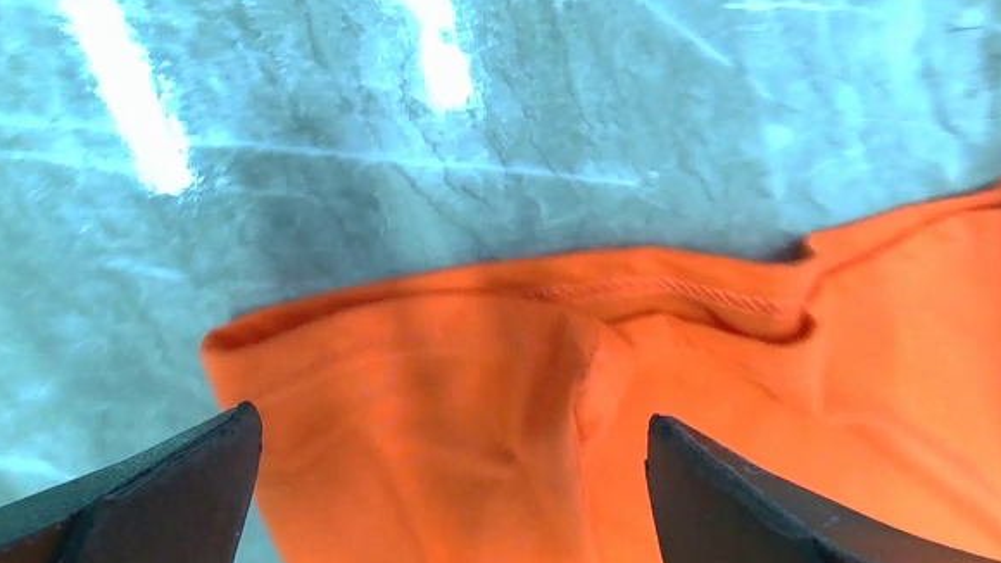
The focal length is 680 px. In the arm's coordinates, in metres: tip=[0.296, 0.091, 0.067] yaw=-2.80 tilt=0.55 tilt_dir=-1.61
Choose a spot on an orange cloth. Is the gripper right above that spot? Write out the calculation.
Orange cloth: at (454, 498)
Spot straight below the gripper: (418, 341)
Offset right in the image ≈ 0.011 m
Offset up in the image ≈ -0.058 m
Image right, in the arm's axes = (cos(yaw), sin(yaw)) = (cos(-2.80), sin(-2.80)) = (-0.942, -0.335)
Image up, in the arm's axes = (-sin(yaw), cos(yaw)) = (0.335, -0.942)
Move = offset right × image right + offset up × image up = 0.011 × (-0.942, -0.335) + (-0.058) × (0.335, -0.942) = (-0.030, 0.051) m
Target = tip + move = (0.296, 0.091) + (-0.030, 0.051) = (0.266, 0.142) m
Distance to move = √((-0.030)² + 0.051²) = 0.059 m
Lined up (within 0.02 m)? 0.059 ≥ 0.02, so no
